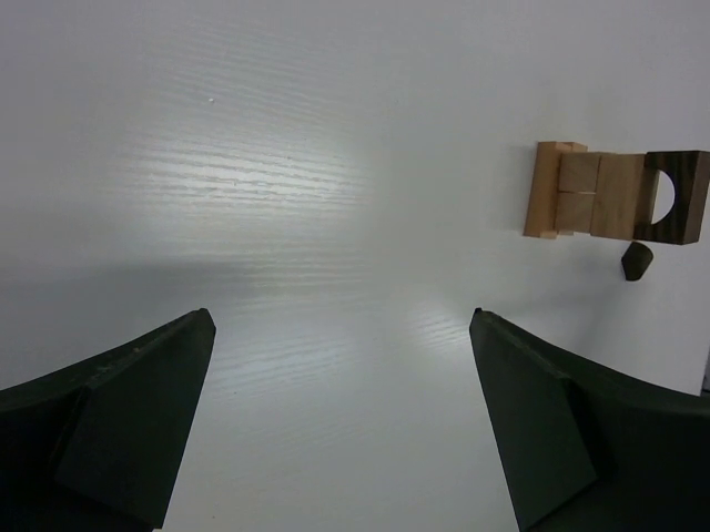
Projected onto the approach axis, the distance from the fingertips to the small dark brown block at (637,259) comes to 0.218 metres.
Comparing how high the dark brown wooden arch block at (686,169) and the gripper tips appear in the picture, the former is higher.
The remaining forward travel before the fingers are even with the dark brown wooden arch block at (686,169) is 0.140 metres.
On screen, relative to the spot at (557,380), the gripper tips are higher.
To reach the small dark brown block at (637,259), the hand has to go right.
